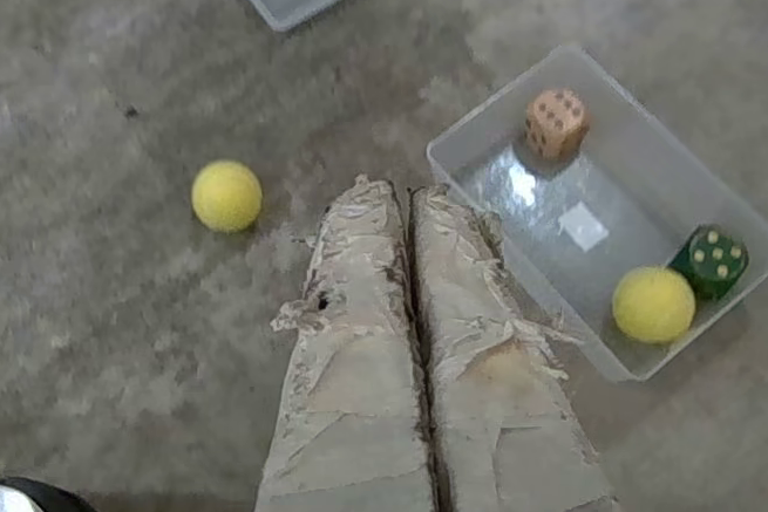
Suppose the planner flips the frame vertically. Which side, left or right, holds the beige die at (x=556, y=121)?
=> Right
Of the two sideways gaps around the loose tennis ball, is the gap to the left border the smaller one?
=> Yes
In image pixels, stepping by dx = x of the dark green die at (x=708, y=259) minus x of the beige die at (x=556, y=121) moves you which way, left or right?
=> Right
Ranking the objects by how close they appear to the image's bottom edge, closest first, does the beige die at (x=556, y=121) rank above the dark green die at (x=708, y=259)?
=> No
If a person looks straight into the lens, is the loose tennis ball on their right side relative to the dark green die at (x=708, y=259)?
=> Yes
